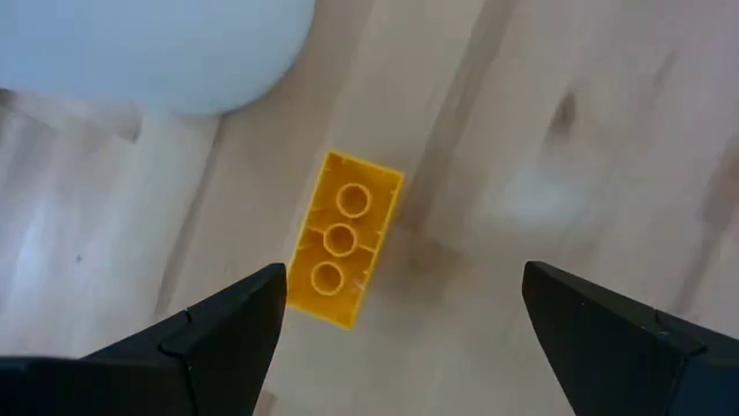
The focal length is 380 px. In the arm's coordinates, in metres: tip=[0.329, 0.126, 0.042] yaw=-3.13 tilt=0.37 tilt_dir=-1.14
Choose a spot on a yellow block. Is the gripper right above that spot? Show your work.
Yellow block: pixel (344, 240)
Going straight down, the gripper lands at: (416, 253)
Error right in the image ≈ -0.027 m
Error up in the image ≈ 0.007 m
Image right, in the arm's axes = (cos(yaw), sin(yaw)) = (cos(-3.13), sin(-3.13)) = (-1.000, -0.012)
Image up, in the arm's axes = (-sin(yaw), cos(yaw)) = (0.012, -1.000)
Move = error right × image right + error up × image up = -0.027 × (-1.000, -0.012) + 0.007 × (0.012, -1.000) = (0.027, -0.007) m
New position = tip + move = (0.329, 0.126) + (0.027, -0.007) = (0.356, 0.119) m
Length of the move = √(0.027² + (-0.007)²) = 0.028 m
Lined up (within 0.02 m)? 0.028 ≥ 0.02, so no
